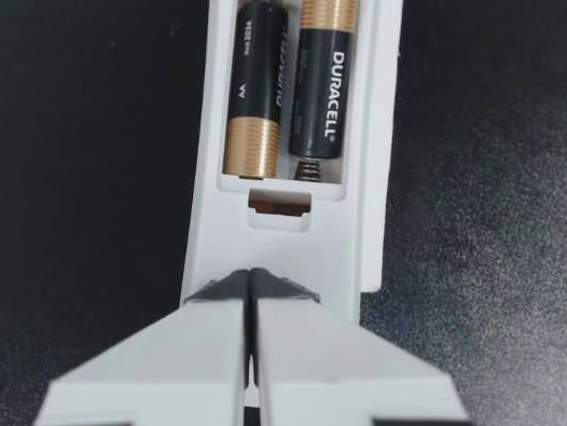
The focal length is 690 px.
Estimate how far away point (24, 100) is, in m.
0.205
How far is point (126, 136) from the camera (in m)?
0.204
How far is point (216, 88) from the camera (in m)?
0.176
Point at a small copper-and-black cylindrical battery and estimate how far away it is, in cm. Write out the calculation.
Pixel: (256, 94)
Opposite edges: (231, 86), (283, 90)
Size in the image = √((283 - 231)² + (90 - 86)²) = 52 px
True size ≈ 1.4 cm
Distance = focal length · true size / size in the image = 690 · 1.4 / 52 = 18.6 cm
